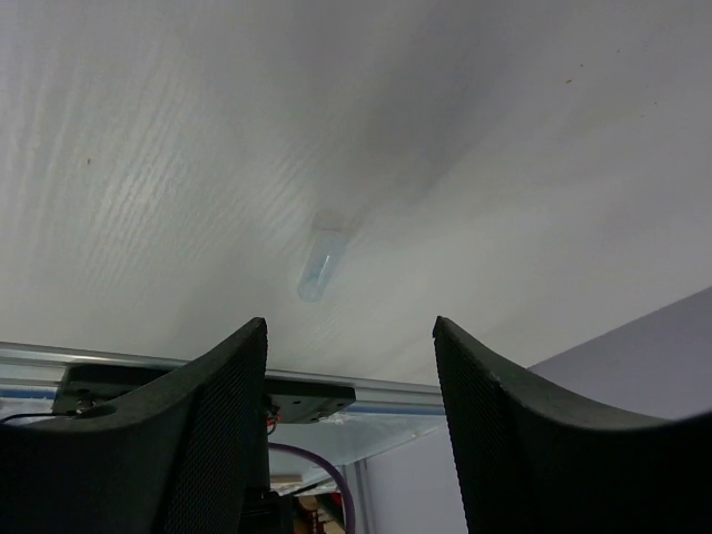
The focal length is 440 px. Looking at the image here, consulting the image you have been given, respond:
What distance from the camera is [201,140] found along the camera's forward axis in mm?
131

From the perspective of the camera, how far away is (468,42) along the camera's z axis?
0.118 meters

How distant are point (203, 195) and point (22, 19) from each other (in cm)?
6.5

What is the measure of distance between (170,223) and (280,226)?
1.59 inches

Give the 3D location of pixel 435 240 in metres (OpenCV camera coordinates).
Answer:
(0.037, -0.012, 0.196)

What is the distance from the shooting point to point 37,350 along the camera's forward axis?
0.732ft

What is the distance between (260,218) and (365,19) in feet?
0.266

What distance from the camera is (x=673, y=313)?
1.184ft

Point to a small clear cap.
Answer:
[319,259]

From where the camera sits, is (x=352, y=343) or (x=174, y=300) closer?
(x=174, y=300)

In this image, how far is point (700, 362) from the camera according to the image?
34.3 centimetres

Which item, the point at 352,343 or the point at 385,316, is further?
the point at 352,343

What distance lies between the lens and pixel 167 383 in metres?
0.092

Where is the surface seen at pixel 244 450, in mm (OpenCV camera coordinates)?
(-30, 49, 117)

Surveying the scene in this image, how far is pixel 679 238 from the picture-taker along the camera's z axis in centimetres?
23.2

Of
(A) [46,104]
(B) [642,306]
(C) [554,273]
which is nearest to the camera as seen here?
(A) [46,104]

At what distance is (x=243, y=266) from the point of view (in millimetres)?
189

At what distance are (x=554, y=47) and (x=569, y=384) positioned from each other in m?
0.376
